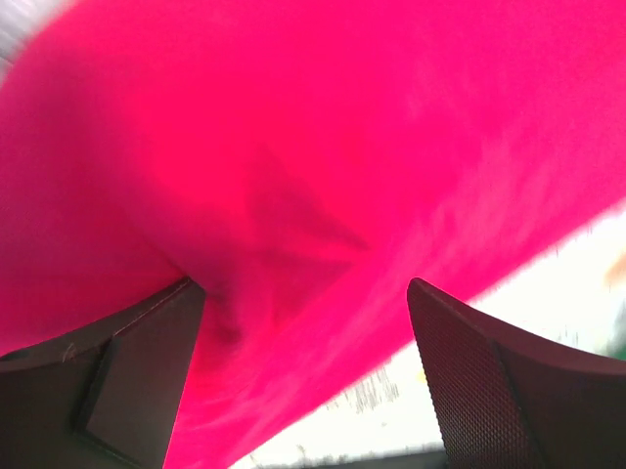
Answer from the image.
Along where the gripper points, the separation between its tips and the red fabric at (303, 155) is 0.03 meters.
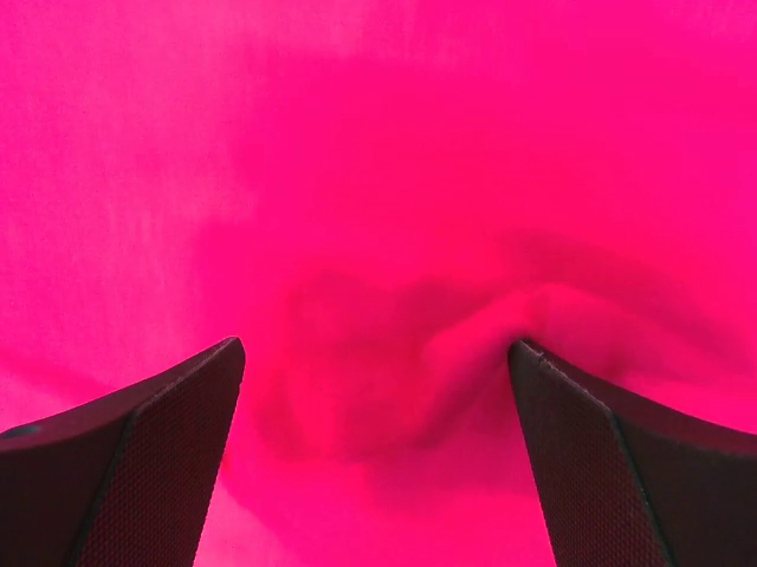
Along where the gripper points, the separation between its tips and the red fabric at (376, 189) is 0.05 meters.
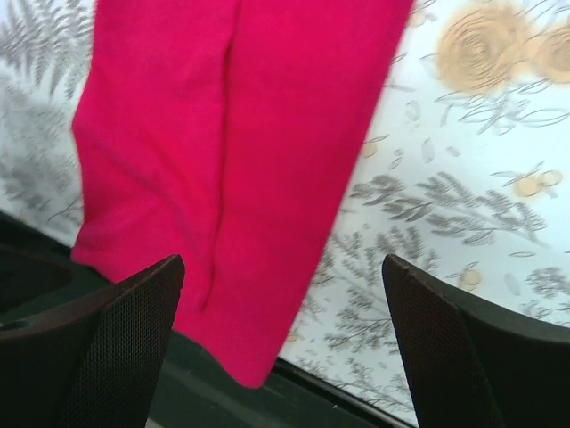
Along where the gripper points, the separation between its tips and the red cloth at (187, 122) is 0.13 meters.
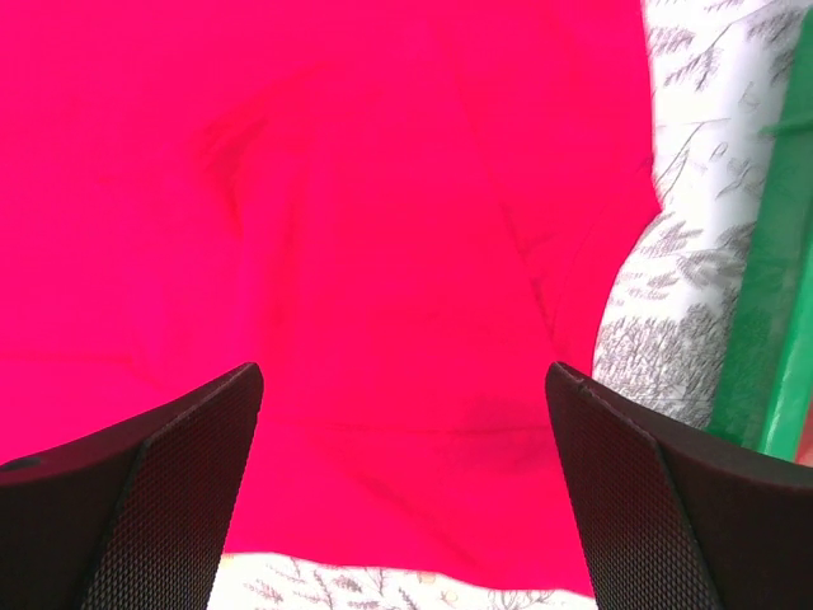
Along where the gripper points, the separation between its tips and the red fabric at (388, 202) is 0.10 meters.
